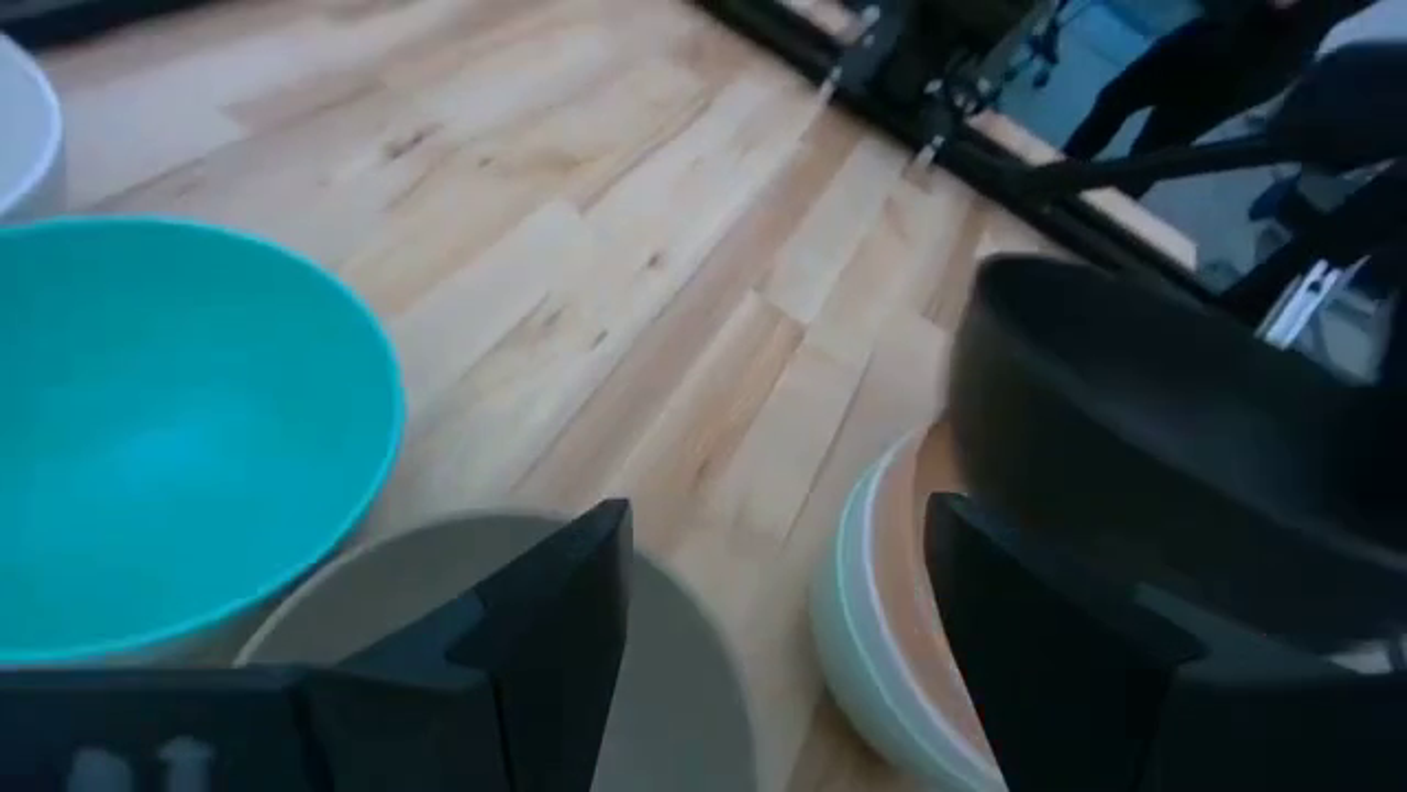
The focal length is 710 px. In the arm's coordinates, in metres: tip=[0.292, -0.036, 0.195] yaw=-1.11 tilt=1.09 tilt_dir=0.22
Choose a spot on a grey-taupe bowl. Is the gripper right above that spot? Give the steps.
Grey-taupe bowl: pixel (676, 696)
Where the gripper would land: (506, 783)
Error right in the picture ~ 0.042 m
Error up in the picture ~ 0.022 m
Picture right, in the arm's axes = (cos(yaw), sin(yaw)) = (cos(-1.11), sin(-1.11)) = (0.445, -0.896)
Picture up, in the arm's axes = (-sin(yaw), cos(yaw)) = (0.896, 0.445)
Move = error right * picture right + error up * picture up = 0.042 * (0.445, -0.896) + 0.022 * (0.896, 0.445) = (0.038, -0.028) m
Target = tip + move = (0.292, -0.036) + (0.038, -0.028) = (0.330, -0.064) m
Distance to move = sqrt(0.038**2 + (-0.028)**2) = 0.047 m
Lined up (within 0.02 m)? 0.047 >= 0.02, so no
